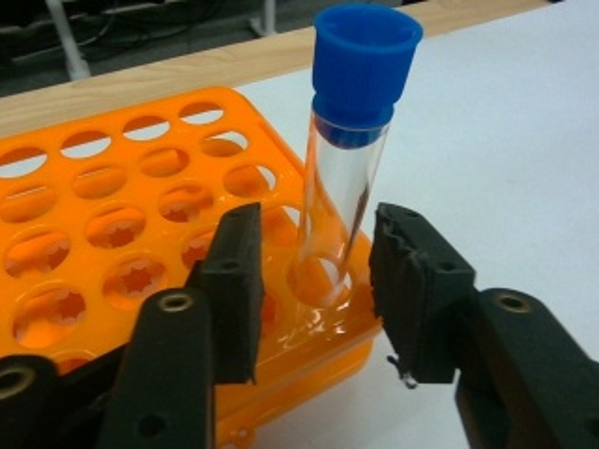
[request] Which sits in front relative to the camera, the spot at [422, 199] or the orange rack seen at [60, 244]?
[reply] The orange rack seen at [60, 244]
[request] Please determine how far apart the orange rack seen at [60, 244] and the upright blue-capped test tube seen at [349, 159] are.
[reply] 3.7 in
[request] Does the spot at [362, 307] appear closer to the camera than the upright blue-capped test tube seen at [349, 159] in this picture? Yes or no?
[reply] No
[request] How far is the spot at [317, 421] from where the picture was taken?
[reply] 5.2 in
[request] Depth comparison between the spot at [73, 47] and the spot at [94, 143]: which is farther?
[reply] The spot at [73, 47]
